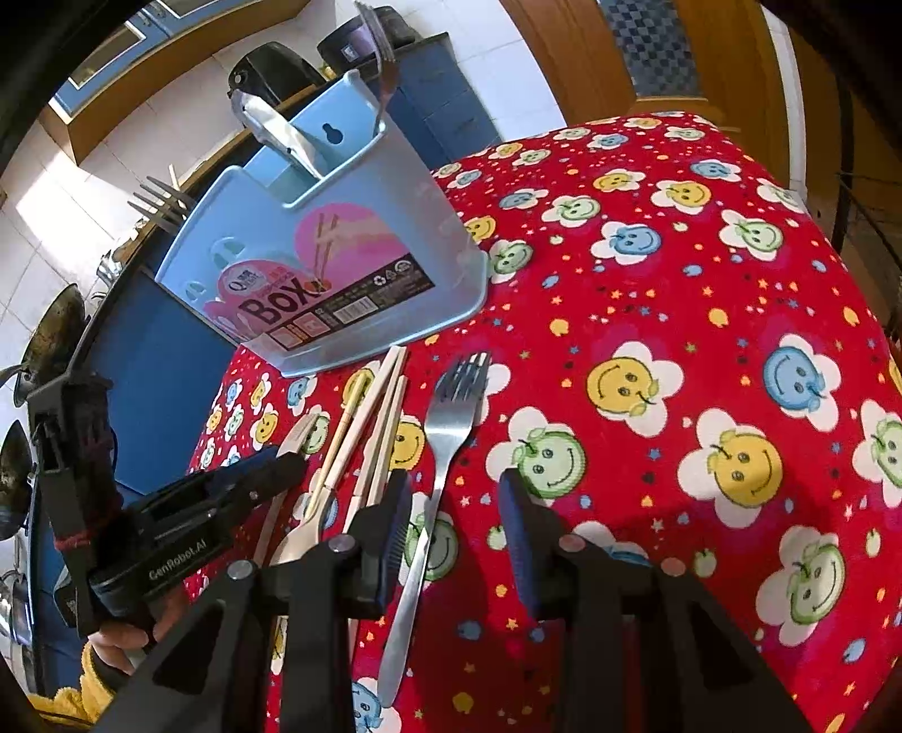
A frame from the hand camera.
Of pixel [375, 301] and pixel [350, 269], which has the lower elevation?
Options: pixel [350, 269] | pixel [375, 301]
pixel [375, 301]
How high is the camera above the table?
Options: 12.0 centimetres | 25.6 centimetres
12.0 centimetres
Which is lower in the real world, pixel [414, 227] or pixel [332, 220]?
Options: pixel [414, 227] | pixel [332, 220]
pixel [414, 227]
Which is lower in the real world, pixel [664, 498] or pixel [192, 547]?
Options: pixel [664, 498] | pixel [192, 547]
pixel [664, 498]
